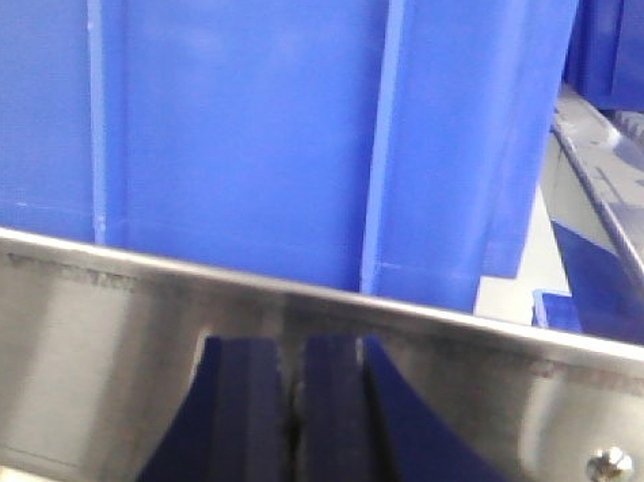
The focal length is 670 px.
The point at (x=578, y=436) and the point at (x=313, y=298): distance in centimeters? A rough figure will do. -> 7 centimeters.
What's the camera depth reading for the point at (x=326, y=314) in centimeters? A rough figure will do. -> 18 centimeters.
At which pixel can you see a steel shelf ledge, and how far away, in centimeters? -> (x=16, y=345), 20 centimeters
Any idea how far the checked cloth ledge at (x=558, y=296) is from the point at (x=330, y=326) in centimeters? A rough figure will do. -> I don't see a checked cloth ledge.
